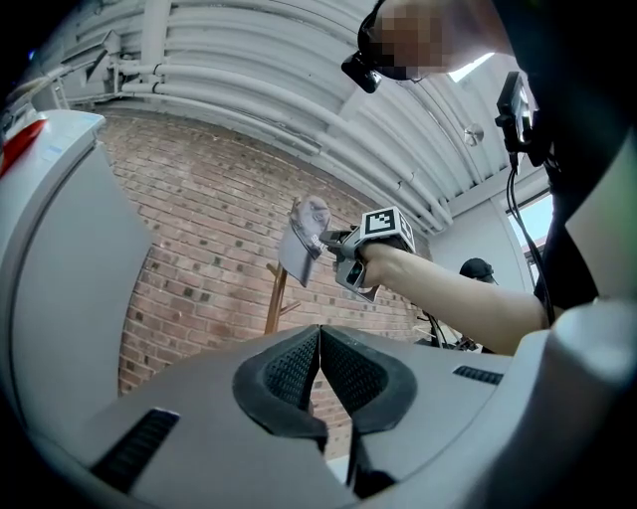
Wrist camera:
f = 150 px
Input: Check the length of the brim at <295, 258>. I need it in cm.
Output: 11.6 centimetres
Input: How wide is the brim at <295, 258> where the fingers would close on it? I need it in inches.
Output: 2.6 inches
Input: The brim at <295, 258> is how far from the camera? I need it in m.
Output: 0.333 metres
